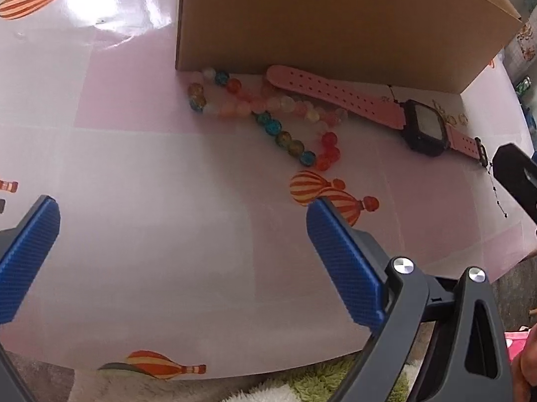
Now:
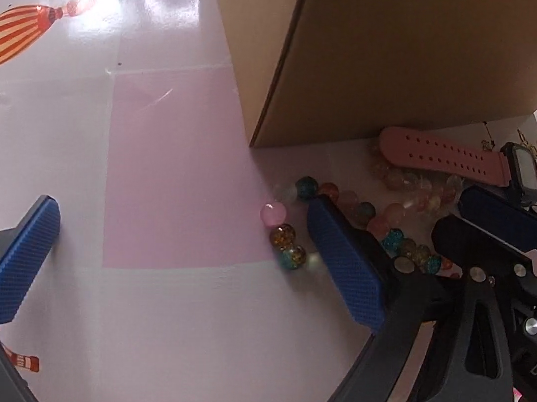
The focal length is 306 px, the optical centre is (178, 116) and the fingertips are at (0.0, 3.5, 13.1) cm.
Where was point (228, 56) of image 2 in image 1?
[174, 16]
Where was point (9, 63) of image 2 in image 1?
[27, 17]
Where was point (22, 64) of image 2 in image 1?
[37, 18]
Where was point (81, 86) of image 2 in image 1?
[76, 32]
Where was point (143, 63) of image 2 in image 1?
[119, 21]
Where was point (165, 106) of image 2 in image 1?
[130, 44]
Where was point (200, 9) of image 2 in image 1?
out of view
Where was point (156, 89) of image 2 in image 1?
[125, 35]
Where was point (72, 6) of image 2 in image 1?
out of view
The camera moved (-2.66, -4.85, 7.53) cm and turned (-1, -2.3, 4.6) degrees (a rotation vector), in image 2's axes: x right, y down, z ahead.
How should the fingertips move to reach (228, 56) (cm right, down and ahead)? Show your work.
Same point in image 1: (174, 16)
Lens distortion: small
Without the rotation = (174, 16) rotated by (1, 2.3, -4.6) degrees = (178, 10)
Shift in x = 178 − 228 = -50 px
Pixels from centre = 178 − 178 = 0 px
Depth = (focal length × move right − pixels from centre × move ahead) ÷ shift = (306 × (-2.66) − 0 × 7.53) ÷ (-50) = (-813.96 − 0) ÷ (-50) = -813.96 ÷ (-50) = 16.3 cm
Right of the camera = (x − centre x) × depth ÷ focal length = (228 − 178) × 16.3 ÷ 306 = 2.7 cm
Down from the camera = (y − centre y) × depth ÷ focal length = (56 − 116) × 16.3 ÷ 306 = -3.2 cm
Offset = (right, down, depth) − fingertips = (2.7, -3.2, 16.3) − (0.0, 3.5, 13.1) = (2.7, -6.7, 3.2) cm
Is that point where the fingertips would close? no
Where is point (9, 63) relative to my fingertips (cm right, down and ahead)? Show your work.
Same point in image 1: (27, 17)
Lens distortion: too large to triangulate
Depth by eye ≈ 16.4 cm
Right of the camera ≈ -10.3 cm
Down from the camera ≈ -3.2 cm
Offset = (right, down, depth) − fingertips = (-10.3, -3.2, 16.4) − (0.0, 3.5, 13.1) = (-10.3, -6.7, 3.3) cm
Is that point where the fingertips would close? no
